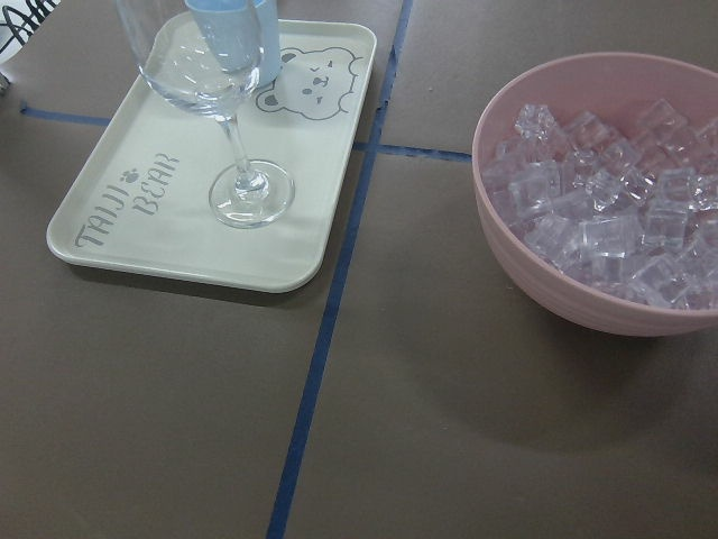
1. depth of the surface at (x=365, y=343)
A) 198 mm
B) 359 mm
B
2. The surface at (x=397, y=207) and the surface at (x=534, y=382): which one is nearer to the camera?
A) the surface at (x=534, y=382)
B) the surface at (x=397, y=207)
A
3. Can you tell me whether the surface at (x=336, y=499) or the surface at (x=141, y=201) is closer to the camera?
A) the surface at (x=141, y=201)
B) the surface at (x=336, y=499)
B
